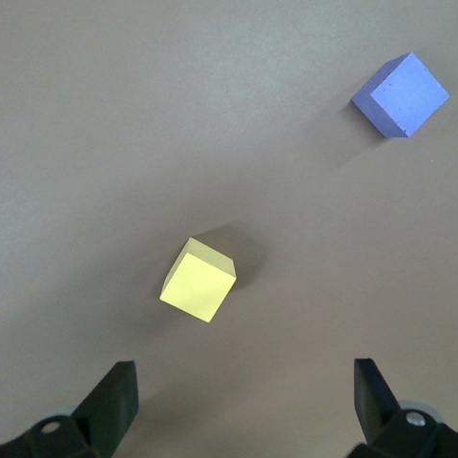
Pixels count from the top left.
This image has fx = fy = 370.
Using pixel coordinates with the origin at the top-left corner, does the small blue matte foam cube @ (404, 93) have a larger x value than the yellow block @ (199, 281)?
Yes.

Imagine showing someone this image flipped left-to-right; which object would they see farther left, the small blue matte foam cube @ (404, 93) or the yellow block @ (199, 281)?
The small blue matte foam cube.

